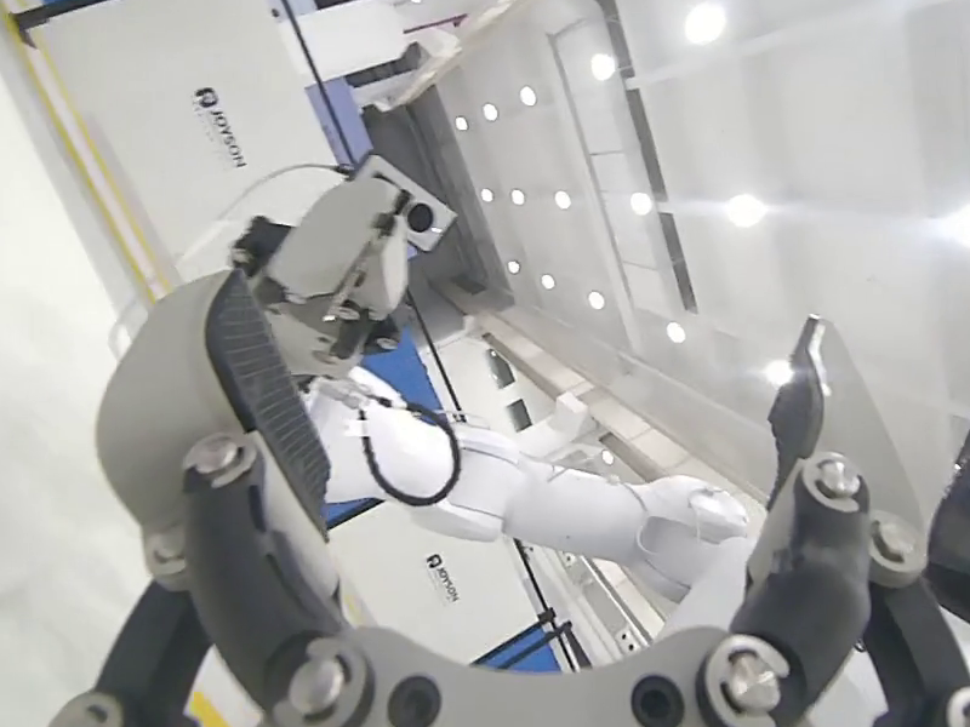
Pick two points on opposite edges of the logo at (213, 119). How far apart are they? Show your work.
Physical size ≈ 38.4 cm
Edges: (201, 90), (235, 167)
Apparent size = √((235 - 201)² + (167 - 90)²) = 84 px
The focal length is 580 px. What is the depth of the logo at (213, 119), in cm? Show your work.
Distance from the camera = focal length · physical size / apparent size = 580 · 38.4 / 84 = 265.1 cm
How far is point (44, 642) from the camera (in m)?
0.32
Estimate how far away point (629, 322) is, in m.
11.92
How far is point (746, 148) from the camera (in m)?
9.19
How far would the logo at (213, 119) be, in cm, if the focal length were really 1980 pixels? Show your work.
Distance from the camera = focal length · physical size / apparent size = 1980 · 38.4 / 84 = 905.1 cm
